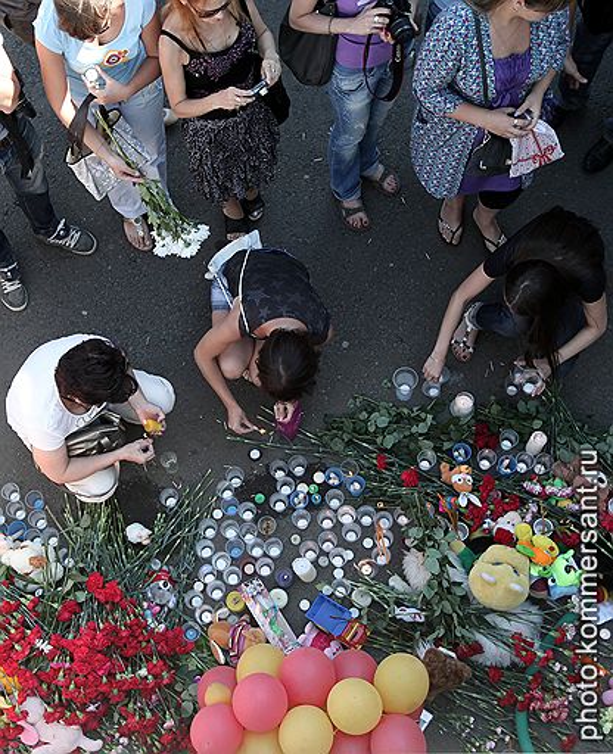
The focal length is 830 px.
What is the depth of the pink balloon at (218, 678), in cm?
291.4
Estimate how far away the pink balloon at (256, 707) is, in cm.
262.5
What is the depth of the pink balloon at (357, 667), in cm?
287.9
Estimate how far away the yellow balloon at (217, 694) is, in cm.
280.1
